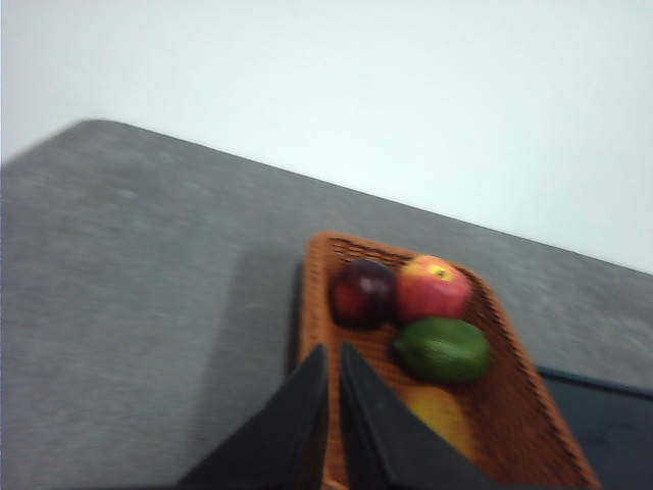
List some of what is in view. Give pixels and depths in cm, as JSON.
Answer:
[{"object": "green fruit", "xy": [445, 349], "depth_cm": 37.7}, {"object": "dark purple fruit", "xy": [361, 294], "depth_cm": 40.6}, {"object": "red apple", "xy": [435, 288], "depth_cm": 41.8}, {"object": "golden fruit", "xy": [441, 412], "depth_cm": 31.0}]

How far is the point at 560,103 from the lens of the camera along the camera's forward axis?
0.710 metres

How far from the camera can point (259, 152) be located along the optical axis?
2.389 ft

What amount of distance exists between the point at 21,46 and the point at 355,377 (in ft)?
2.432

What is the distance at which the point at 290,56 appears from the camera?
0.656m

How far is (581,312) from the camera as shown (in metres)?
0.642

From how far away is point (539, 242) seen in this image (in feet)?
2.742

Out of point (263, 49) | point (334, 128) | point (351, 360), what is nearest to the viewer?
point (351, 360)

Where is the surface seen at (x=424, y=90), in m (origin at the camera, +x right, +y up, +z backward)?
(0.135, 0.230, -0.689)

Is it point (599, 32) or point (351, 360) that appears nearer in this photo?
point (351, 360)

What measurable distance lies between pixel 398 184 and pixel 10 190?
0.529 meters

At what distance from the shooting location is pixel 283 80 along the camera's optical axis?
2.204 feet

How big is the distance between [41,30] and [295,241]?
45.1 centimetres

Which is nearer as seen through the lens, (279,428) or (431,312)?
(279,428)

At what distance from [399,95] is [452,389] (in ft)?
1.485

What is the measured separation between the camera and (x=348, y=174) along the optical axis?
0.754 m

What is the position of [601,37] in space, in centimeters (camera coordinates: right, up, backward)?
(38.1, 29.7, -66.1)

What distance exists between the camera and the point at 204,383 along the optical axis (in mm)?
339
